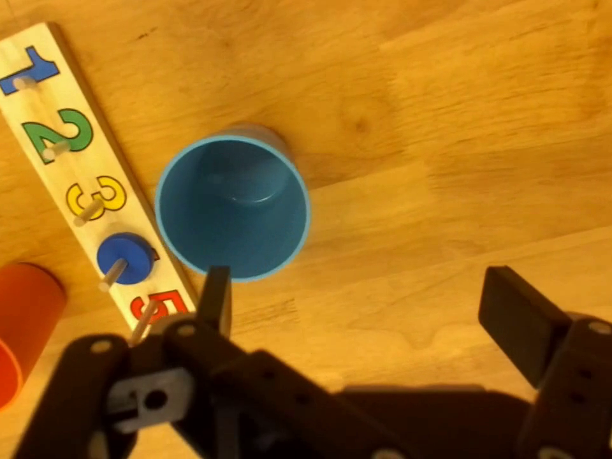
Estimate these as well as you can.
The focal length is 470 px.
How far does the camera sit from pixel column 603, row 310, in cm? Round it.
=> 35 centimeters.
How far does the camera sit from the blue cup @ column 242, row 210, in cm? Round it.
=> 31 centimeters.
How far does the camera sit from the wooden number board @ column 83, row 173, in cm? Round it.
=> 30 centimeters.
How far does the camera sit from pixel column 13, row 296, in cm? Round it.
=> 29 centimeters.
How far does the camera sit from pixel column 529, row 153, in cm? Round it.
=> 30 centimeters.
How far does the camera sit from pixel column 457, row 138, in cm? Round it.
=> 30 centimeters.
